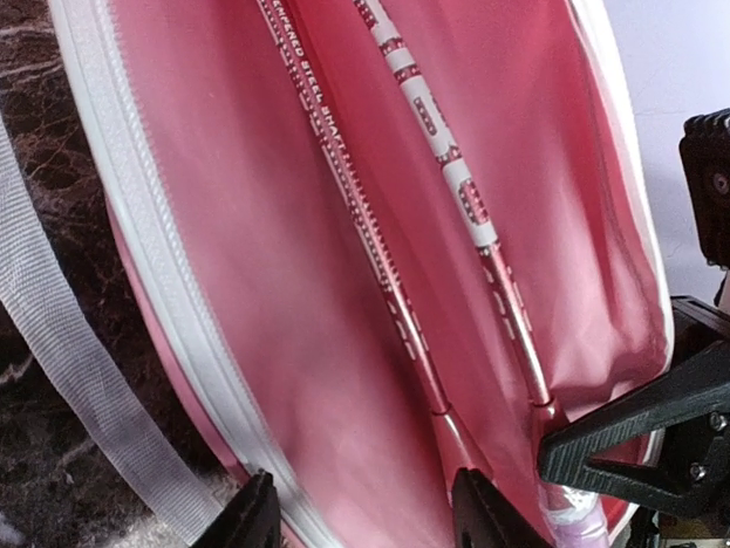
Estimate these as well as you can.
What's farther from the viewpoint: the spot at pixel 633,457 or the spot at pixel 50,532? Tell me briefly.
The spot at pixel 633,457, it's more distant.
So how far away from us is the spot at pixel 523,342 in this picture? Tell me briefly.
About 11.1cm.
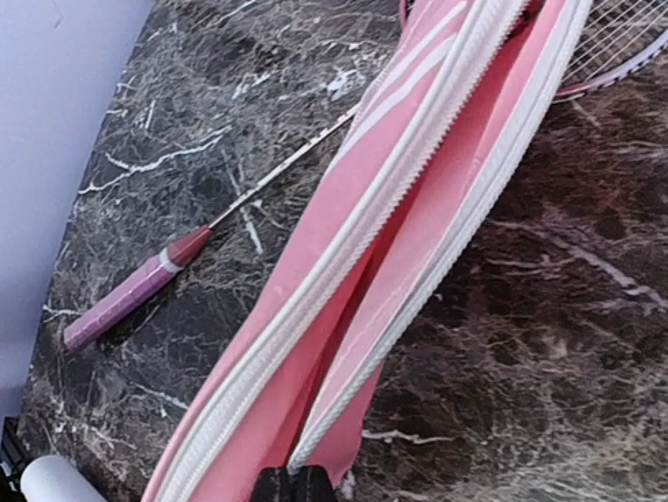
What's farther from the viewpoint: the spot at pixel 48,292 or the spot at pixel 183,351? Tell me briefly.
The spot at pixel 48,292, it's more distant.
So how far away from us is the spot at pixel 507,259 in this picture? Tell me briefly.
About 24.0cm.
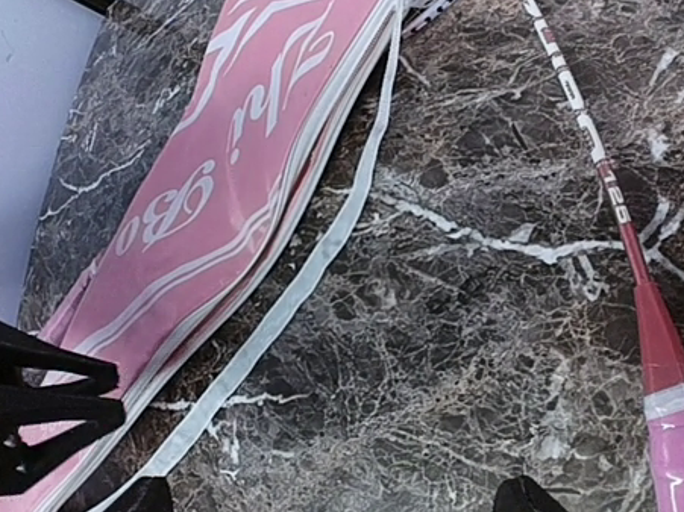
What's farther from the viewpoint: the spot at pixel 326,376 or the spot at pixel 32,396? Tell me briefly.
The spot at pixel 326,376, it's more distant.
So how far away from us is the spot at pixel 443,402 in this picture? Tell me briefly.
About 23.2cm.
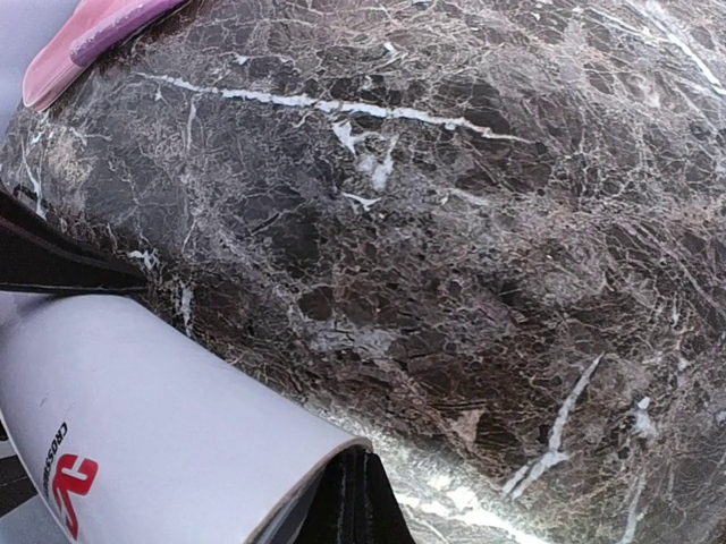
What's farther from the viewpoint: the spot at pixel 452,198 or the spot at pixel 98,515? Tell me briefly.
The spot at pixel 452,198, it's more distant.
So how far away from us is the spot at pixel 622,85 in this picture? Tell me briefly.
About 14.0cm.
